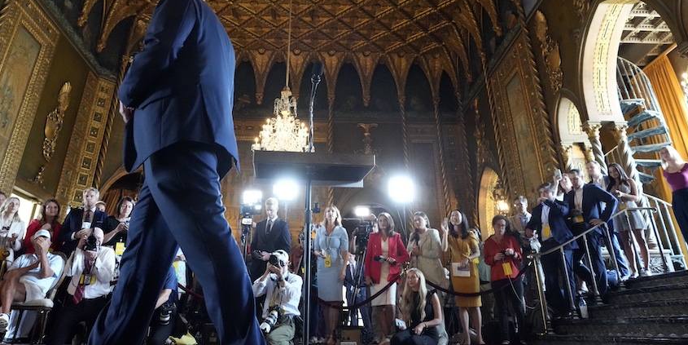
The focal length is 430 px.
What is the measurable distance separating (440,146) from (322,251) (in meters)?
8.79

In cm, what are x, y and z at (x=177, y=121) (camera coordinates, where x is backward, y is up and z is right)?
(-125, 15, -51)

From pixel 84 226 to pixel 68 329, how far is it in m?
1.07

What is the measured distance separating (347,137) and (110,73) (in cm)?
700

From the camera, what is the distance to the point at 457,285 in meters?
5.18

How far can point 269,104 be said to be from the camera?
13213 mm

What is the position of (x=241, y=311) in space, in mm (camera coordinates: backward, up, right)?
(-1191, -395, -296)

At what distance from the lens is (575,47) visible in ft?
25.8

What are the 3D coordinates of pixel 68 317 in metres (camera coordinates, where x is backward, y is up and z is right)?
(-3.77, -1.36, -2.59)

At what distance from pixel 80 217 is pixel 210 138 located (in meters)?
4.21

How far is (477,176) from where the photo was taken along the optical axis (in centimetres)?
1259

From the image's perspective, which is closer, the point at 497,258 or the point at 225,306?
the point at 225,306

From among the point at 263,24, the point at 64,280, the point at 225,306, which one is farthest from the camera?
the point at 263,24

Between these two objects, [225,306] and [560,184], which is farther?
[560,184]

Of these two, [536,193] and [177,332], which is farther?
[536,193]

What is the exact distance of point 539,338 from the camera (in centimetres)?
473

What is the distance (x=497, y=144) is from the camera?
1057 centimetres

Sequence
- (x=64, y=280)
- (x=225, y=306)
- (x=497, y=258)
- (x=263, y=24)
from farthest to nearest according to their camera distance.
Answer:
(x=263, y=24), (x=497, y=258), (x=64, y=280), (x=225, y=306)

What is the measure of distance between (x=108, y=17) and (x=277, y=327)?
1017 centimetres

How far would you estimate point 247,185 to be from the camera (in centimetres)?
1199

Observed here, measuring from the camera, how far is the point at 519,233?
19.6 feet

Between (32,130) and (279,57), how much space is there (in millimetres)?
7439

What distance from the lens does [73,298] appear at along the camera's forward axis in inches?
150
